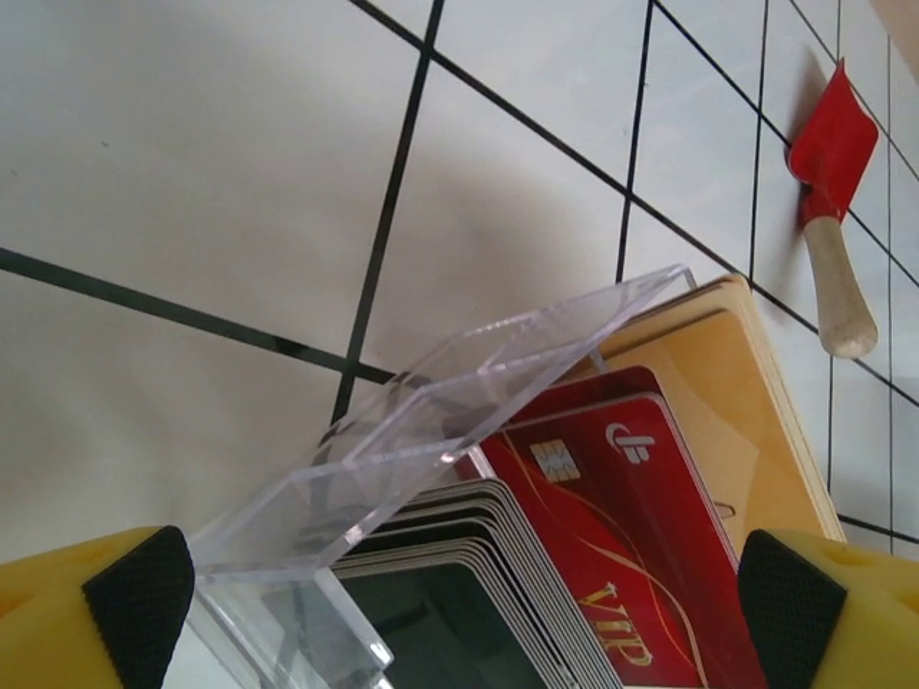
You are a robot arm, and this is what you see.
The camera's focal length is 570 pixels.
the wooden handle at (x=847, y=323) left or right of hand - right
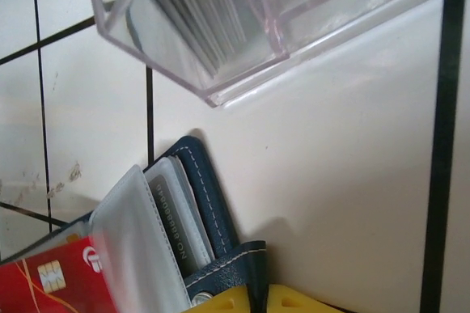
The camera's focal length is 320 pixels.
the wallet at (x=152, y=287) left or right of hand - left
